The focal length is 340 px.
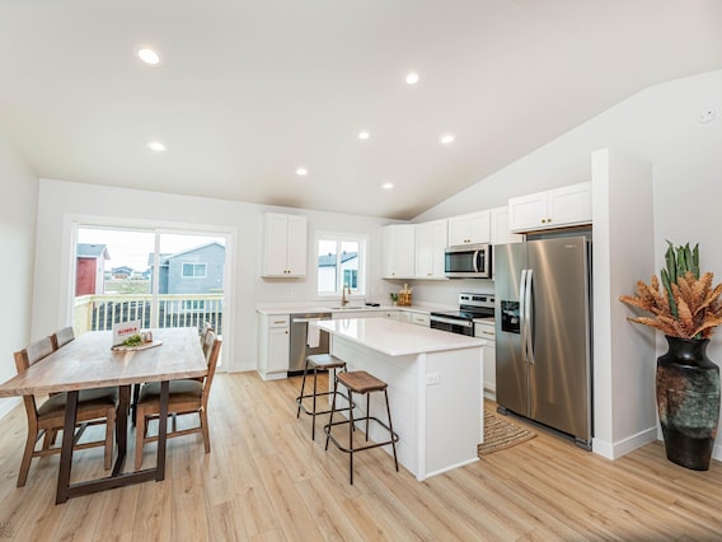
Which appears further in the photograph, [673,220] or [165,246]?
[165,246]

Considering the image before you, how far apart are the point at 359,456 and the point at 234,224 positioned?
3.48m

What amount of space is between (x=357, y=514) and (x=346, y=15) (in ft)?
9.97

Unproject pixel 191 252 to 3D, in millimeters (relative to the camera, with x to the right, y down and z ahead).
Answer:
(-2380, -259, 4577)

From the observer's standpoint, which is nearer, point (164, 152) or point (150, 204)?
point (164, 152)

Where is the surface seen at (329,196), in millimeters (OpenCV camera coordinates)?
(-467, -1082, 4861)

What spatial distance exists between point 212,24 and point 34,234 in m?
3.34

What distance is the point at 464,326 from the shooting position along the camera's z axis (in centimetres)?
406

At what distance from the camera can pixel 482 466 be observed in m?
2.50

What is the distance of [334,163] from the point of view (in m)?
3.98

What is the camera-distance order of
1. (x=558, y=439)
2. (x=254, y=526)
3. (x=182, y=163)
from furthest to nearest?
(x=182, y=163) → (x=558, y=439) → (x=254, y=526)

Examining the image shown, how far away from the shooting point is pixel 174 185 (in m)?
4.12

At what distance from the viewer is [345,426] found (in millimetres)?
3122

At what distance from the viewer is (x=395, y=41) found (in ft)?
7.78

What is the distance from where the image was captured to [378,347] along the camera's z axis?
2.23m

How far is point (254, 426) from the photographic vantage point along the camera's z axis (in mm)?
3029

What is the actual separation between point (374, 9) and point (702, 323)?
3.14 metres

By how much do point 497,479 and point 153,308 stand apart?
169 inches

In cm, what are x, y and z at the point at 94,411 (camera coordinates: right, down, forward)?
(-180, 95, 218)

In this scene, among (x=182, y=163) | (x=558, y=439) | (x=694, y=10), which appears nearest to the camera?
(x=694, y=10)

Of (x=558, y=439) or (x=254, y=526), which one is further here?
(x=558, y=439)

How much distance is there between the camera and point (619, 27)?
2441 millimetres

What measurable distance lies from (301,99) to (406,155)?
1506 millimetres
